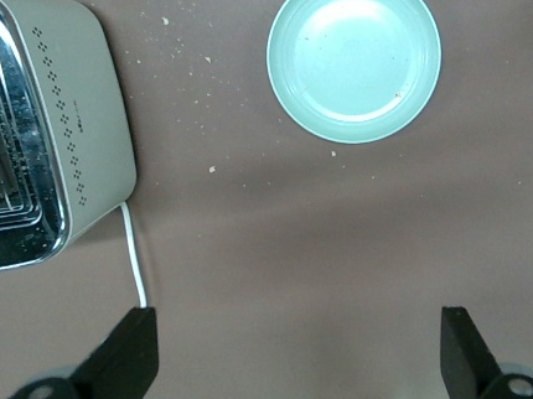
### Which side edge of the image is the toaster not close to, left or right?
right

### If the toaster slid sideways at a constant speed, which way, right or left, would get it out of the photo later?
right

